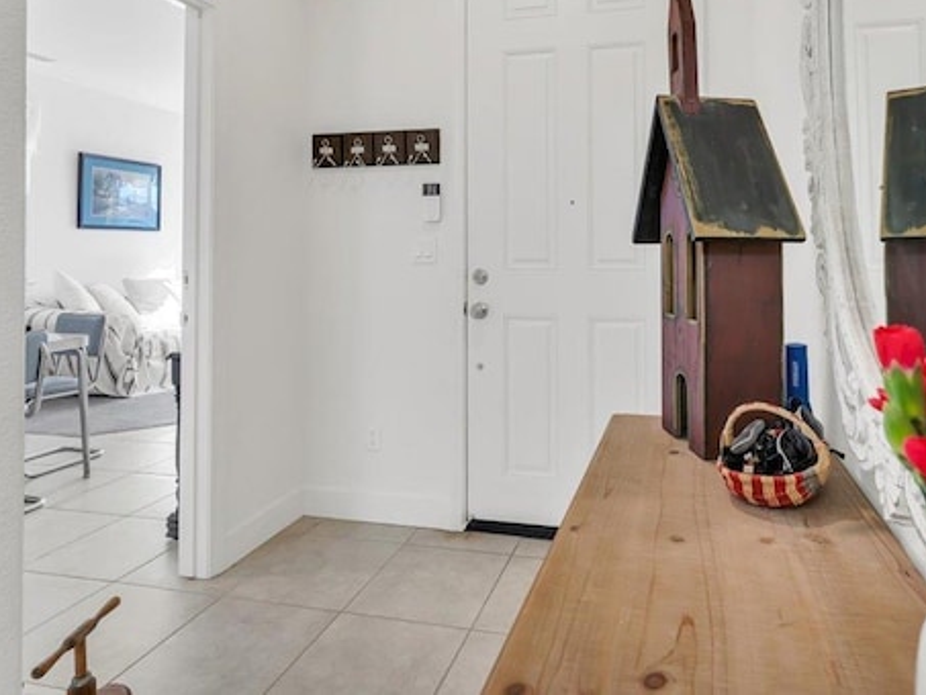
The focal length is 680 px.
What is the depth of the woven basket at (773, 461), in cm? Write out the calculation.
Edge pixels: (715, 463), (831, 463)
Actual span ≈ 14.8 cm
Apparent span = 831 - 715 = 116 px
Distance = focal length · actual span / apparent span = 680 · 14.8 / 116 = 86.8 cm
